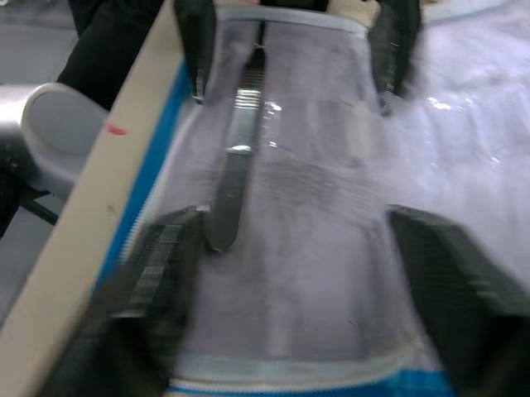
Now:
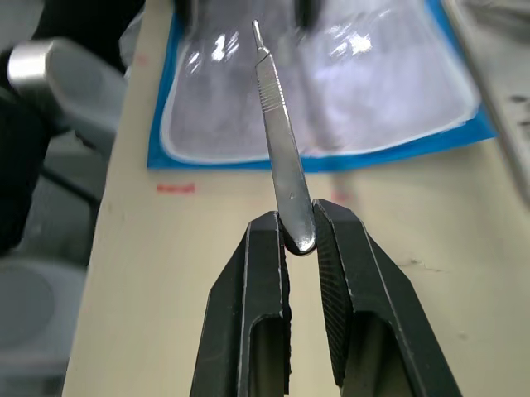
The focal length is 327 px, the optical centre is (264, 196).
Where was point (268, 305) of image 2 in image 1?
on the gripper
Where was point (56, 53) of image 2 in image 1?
[43, 99]
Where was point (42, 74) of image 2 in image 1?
[18, 123]
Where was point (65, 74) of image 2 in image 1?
[49, 125]
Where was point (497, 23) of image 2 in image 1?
out of view
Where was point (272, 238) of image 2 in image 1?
on the gripper
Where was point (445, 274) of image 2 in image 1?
out of view
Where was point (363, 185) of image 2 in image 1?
out of view
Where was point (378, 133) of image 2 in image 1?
out of view
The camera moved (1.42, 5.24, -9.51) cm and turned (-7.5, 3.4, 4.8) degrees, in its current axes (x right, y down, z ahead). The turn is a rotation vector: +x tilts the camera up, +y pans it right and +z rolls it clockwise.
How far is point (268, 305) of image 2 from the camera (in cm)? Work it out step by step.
Same point in image 1: it moves with the camera, so can't triangulate
Depth by eye ≈ 6.1 cm
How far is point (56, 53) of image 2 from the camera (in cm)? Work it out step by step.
Same point in image 1: (43, 99)
Lens distortion: small
Corrected for the turn = (43, 99) rotated by (7.5, -3.4, -4.8) degrees = (-8, 67)
Parallax in x = -8 − 56 = -64 px
Pixels from centre = -8 − 264 = -272 px
Depth = (focal length × move right − pixels from centre × move ahead) / parallax = (327 × 1.42 − (-272) × (-9.51)) / (-64) = (464.34 − 2586.72) / (-64) = -2122.38 / (-64) = 33.2 cm
